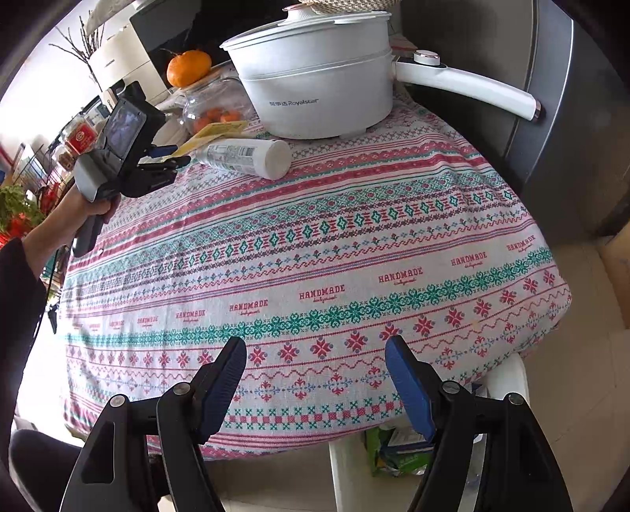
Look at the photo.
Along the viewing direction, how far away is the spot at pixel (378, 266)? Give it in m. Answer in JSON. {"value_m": 0.211}
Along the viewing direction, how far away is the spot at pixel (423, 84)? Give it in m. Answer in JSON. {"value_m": 0.218}
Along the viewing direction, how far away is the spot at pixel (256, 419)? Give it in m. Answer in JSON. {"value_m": 0.175}
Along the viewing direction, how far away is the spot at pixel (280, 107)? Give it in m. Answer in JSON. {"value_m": 0.249}
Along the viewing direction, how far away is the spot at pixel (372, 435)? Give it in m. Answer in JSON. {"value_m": 0.344}
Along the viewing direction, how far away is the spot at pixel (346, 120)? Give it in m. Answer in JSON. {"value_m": 0.263}
